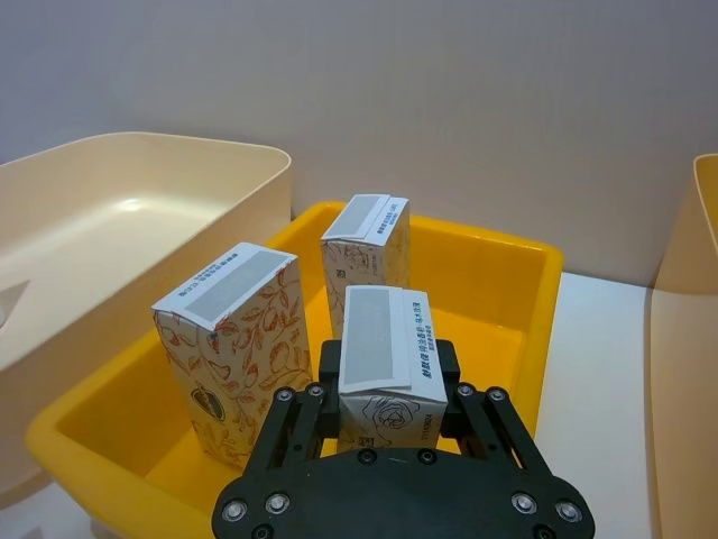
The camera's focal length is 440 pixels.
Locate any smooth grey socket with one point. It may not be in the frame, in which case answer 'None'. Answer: None
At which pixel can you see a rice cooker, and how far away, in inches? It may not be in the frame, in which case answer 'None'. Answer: None
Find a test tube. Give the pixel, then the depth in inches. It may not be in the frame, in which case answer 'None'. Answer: None
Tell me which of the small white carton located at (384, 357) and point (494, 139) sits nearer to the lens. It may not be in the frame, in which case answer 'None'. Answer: The small white carton located at (384, 357).
